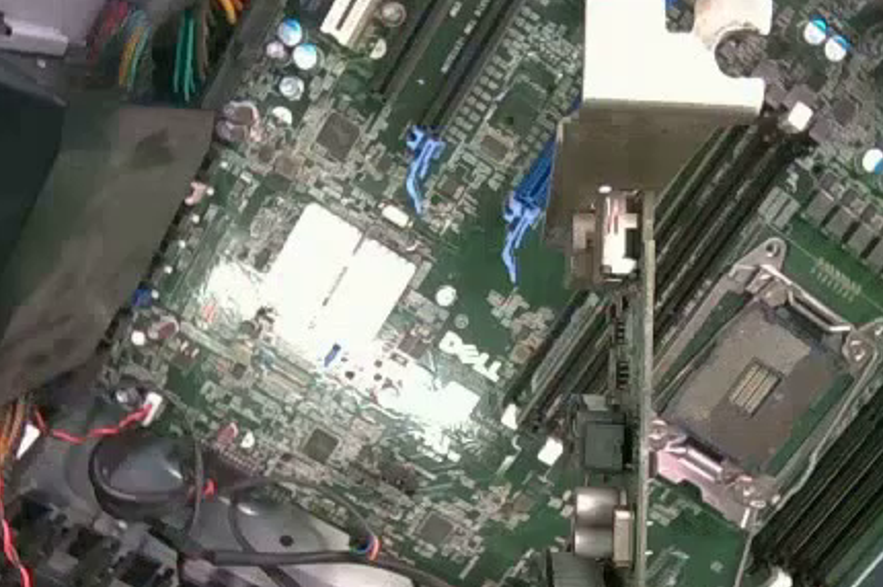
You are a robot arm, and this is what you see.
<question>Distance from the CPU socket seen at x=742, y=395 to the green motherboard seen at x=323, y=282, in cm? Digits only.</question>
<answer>18.1</answer>
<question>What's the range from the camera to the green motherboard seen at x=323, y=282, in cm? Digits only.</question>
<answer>33.4</answer>
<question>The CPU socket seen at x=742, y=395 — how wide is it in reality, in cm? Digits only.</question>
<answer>7.9</answer>
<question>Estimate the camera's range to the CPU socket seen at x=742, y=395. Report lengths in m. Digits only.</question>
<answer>0.342</answer>
